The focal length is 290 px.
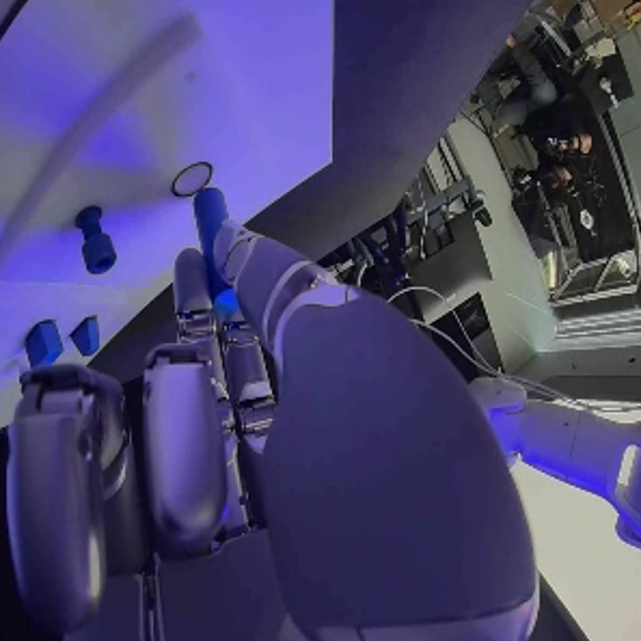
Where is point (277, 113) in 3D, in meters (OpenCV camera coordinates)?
(-0.021, -0.087, 0.139)

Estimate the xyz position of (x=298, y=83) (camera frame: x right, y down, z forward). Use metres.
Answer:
(-0.009, -0.095, 0.128)

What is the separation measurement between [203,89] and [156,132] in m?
0.022

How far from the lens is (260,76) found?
109mm

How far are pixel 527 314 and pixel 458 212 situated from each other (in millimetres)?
2231

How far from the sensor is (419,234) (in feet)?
4.938

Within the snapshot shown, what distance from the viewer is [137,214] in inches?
4.84

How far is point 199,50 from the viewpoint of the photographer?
0.260 ft

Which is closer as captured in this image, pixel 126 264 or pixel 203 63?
pixel 203 63

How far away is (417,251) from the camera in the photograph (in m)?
1.528

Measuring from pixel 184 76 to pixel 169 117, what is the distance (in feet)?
0.048

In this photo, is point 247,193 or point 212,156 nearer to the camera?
point 212,156

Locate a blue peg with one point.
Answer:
(214,227)

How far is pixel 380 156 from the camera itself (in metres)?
0.295

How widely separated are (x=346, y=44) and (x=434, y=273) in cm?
154.2

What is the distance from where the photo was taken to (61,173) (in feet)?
0.234

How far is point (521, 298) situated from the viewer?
9.674 ft
